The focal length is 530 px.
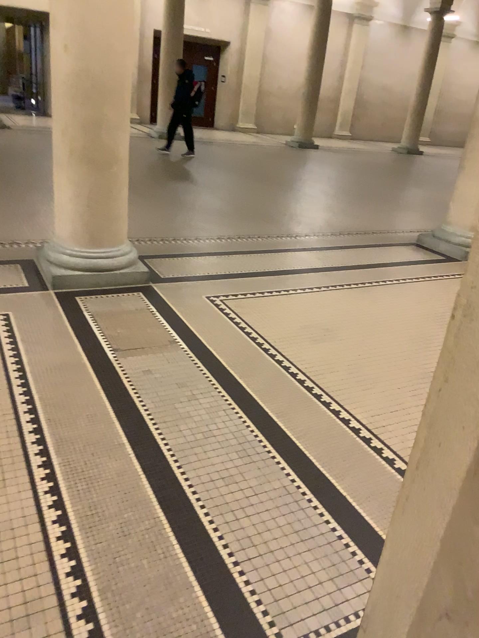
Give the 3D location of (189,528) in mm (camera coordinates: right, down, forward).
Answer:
(-177, 783, 1920)

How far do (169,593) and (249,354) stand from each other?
5.63 ft

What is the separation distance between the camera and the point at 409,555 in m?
0.98

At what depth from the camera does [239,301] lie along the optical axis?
4.01 metres

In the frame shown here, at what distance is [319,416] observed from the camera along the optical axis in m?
2.70

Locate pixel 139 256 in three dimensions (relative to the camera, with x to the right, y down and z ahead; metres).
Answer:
(-0.86, -0.48, 4.60)

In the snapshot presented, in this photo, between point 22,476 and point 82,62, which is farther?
point 82,62

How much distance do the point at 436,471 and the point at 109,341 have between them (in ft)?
8.30

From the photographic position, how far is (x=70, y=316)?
343cm

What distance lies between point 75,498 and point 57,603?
432 millimetres

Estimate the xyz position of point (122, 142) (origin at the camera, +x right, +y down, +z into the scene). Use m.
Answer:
(-0.82, -1.20, 3.76)

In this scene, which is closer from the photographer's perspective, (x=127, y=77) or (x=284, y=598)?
(x=284, y=598)

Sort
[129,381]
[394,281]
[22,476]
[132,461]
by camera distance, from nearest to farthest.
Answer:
1. [22,476]
2. [132,461]
3. [129,381]
4. [394,281]

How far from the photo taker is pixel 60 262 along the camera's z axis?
3.89m

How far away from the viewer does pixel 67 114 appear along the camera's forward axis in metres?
3.56

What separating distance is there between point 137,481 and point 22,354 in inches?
47.0

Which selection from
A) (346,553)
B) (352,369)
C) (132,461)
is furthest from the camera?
(352,369)

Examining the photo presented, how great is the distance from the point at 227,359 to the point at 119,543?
1462mm

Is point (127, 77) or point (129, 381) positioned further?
point (127, 77)

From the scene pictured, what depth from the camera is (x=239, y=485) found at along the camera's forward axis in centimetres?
216

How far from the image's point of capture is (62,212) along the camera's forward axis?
3.89 m

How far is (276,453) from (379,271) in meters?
2.98

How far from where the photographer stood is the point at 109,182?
381 centimetres
